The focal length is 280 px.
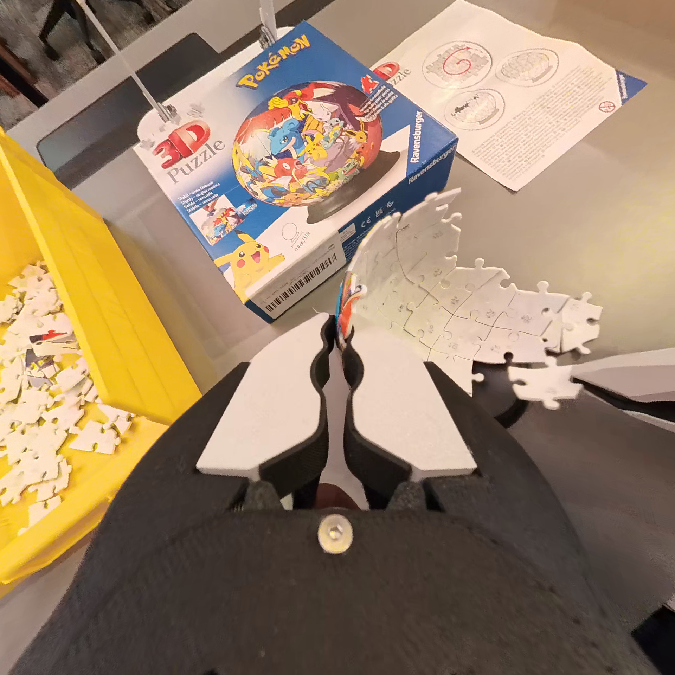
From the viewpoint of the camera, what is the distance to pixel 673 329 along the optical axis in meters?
0.18

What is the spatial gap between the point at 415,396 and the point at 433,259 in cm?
11.8

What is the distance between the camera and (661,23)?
250mm

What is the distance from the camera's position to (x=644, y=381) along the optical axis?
114 millimetres

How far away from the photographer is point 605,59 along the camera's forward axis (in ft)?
0.82

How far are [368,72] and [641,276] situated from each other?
25.3 centimetres

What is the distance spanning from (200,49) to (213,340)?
392mm

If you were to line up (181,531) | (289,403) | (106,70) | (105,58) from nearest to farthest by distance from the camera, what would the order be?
(181,531)
(289,403)
(106,70)
(105,58)

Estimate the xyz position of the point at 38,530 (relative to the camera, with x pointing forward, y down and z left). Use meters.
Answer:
(0.170, 0.116, 0.179)

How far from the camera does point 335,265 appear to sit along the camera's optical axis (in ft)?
0.75

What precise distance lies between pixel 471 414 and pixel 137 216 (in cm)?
36.4

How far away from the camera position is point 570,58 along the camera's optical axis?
0.26 m

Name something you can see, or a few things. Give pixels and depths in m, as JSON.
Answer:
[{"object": "shell", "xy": [412, 288], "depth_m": 0.182}, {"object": "table", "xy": [584, 237], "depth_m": 0.212}, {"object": "leaflet", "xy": [511, 109], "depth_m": 0.252}, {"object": "box", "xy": [292, 175], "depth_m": 0.213}, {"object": "yellow bin", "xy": [120, 328], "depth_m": 0.181}]

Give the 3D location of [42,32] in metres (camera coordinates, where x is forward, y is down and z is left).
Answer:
(1.678, -1.809, 1.749)

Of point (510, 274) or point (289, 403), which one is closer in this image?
point (289, 403)

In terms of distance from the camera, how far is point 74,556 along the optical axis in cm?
21.3

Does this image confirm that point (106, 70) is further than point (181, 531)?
Yes

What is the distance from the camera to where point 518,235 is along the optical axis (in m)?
0.22
